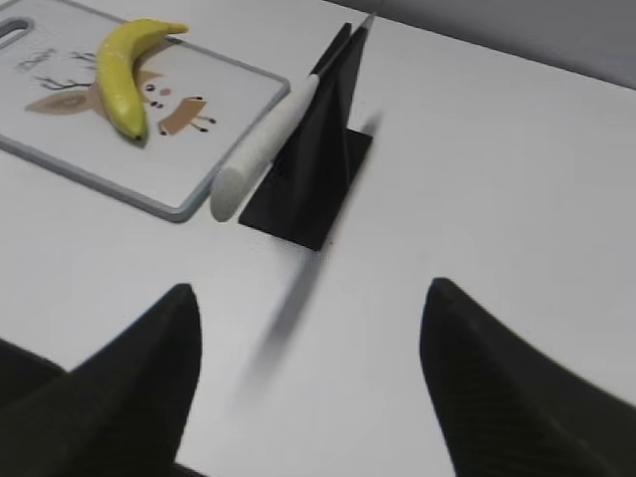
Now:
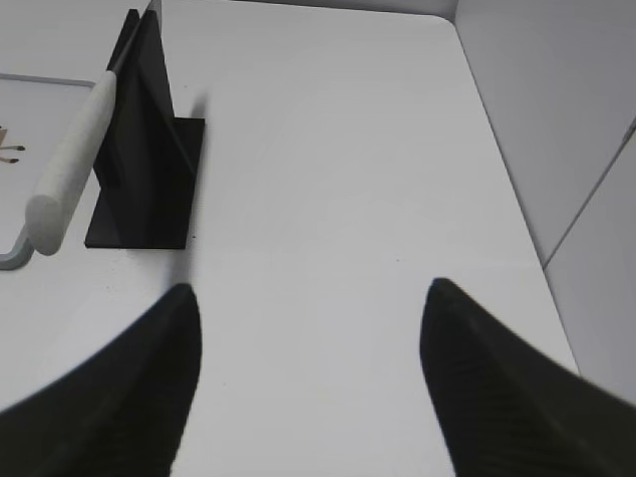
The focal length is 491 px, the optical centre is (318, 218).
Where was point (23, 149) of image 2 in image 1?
[214, 122]
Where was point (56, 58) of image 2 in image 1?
[262, 51]
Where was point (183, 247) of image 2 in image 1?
[318, 249]
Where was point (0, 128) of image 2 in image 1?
[201, 99]
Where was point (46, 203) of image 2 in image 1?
[234, 176]
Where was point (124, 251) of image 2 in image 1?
[269, 237]
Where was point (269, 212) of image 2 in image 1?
[408, 243]
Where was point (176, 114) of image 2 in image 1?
[348, 126]
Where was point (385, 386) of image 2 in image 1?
hidden
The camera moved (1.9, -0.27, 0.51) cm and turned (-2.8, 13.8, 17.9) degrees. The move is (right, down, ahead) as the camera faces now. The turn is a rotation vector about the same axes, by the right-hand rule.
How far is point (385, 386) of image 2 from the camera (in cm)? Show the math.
In image 1: hidden, so can't triangulate
Depth by eye: about 35.4 cm
